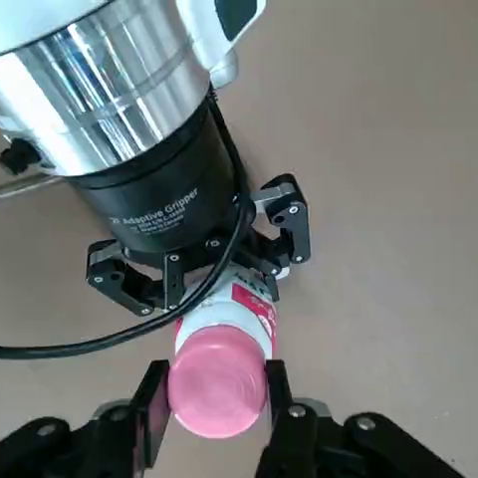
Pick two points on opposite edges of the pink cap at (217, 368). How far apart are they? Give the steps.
Physical span ≈ 4.1 cm
Edge pixels: (217, 326), (217, 437)
Span in pixels = 437 − 326 = 111 px
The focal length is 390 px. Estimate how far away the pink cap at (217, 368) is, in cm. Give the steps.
Distance = focal length × physical span ÷ span in pixels = 390 × 4.1 ÷ 111 = 14.4 cm
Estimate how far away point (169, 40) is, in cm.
13.0
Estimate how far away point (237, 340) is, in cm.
15.1
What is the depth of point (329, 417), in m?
0.112
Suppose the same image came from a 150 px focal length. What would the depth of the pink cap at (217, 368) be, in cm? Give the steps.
Distance = focal length × physical span ÷ span in pixels = 150 × 4.1 ÷ 111 = 5.5 cm
